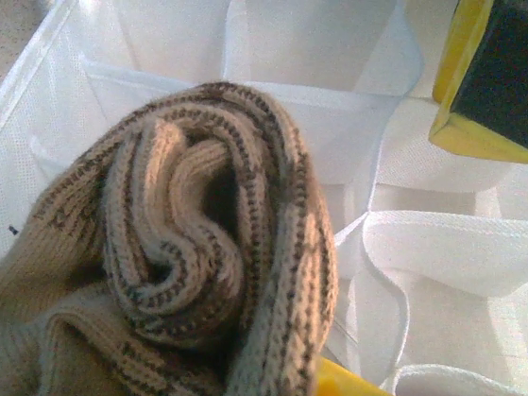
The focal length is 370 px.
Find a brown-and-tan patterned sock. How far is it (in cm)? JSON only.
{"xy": [158, 301], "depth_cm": 5.7}
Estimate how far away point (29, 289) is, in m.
0.066
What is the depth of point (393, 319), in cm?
19.0
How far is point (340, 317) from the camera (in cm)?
19.8
